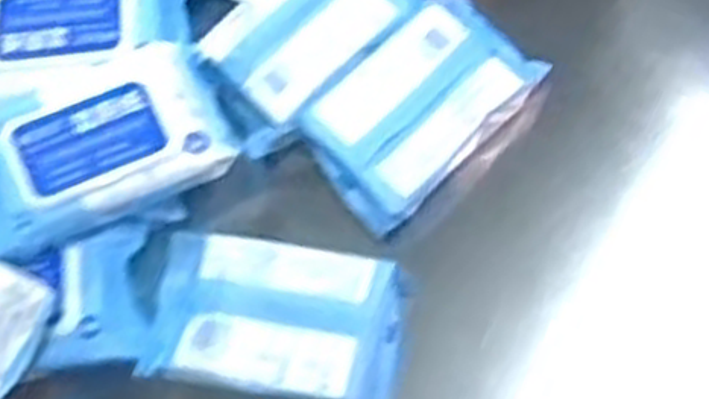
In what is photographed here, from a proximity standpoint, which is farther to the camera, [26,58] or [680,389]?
[26,58]

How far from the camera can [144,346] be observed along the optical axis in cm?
78.1

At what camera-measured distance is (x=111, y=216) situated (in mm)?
786

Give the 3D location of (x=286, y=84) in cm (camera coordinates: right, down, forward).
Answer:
(-4.8, -8.4, 81.2)

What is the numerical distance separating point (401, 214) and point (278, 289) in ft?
0.328

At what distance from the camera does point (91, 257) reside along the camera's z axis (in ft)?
2.631

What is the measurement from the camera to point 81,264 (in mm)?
798

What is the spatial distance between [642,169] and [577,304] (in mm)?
115

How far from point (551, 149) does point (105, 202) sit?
321mm

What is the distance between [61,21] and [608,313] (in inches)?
18.48

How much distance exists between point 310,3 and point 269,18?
33 millimetres

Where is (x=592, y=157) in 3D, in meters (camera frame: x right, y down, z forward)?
(0.180, -0.032, 0.811)

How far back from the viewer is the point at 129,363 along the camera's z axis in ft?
2.555

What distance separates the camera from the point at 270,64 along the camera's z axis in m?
0.813

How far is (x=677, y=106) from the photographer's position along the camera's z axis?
812 millimetres

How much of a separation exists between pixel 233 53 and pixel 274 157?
82 millimetres

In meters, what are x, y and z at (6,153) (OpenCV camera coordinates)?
(-0.233, -0.031, 0.784)

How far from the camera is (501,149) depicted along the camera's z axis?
0.832m

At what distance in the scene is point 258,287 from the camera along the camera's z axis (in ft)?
2.511
